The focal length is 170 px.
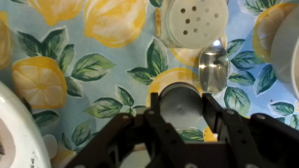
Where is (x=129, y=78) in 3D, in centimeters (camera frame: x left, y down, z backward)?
(2.8, -0.8, -22.8)

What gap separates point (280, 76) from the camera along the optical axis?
0.612ft

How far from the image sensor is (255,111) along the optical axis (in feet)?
0.80

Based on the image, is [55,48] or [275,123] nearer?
[275,123]

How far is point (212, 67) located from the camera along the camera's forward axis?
0.20m

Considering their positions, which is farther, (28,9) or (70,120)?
(70,120)

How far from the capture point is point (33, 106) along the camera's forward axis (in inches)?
9.35

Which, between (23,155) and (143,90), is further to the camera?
(23,155)

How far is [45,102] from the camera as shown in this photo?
0.779 ft

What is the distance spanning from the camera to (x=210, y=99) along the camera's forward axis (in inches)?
5.88

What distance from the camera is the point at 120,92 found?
0.23 metres

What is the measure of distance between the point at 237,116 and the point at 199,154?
0.05 meters

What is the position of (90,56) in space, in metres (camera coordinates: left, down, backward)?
(0.076, -0.036, -0.219)

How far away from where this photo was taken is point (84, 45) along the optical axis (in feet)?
0.70

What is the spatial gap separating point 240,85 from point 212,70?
0.06m

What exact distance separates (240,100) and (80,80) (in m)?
0.22
